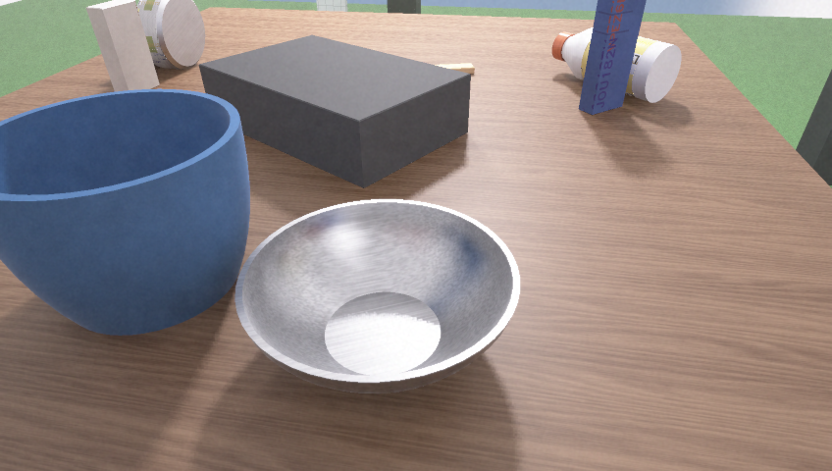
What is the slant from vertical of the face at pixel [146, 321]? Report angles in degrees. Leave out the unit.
21
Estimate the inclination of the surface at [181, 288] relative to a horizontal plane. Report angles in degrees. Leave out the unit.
75
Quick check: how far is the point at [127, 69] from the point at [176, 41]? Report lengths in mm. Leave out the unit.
80
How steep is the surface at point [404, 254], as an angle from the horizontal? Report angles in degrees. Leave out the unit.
44
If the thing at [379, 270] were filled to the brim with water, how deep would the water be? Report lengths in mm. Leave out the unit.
38
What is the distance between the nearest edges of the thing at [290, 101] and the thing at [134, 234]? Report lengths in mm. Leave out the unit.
88
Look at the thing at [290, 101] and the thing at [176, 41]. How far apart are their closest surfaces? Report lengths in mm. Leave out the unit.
145
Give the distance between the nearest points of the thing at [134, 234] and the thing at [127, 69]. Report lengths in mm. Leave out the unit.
267
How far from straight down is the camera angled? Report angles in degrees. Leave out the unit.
55
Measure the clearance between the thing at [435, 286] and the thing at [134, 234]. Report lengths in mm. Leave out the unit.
17
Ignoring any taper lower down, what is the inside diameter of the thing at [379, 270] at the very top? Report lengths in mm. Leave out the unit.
123
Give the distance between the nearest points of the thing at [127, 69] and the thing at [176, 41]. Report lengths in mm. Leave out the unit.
19
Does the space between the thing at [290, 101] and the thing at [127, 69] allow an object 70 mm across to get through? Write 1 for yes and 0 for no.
1
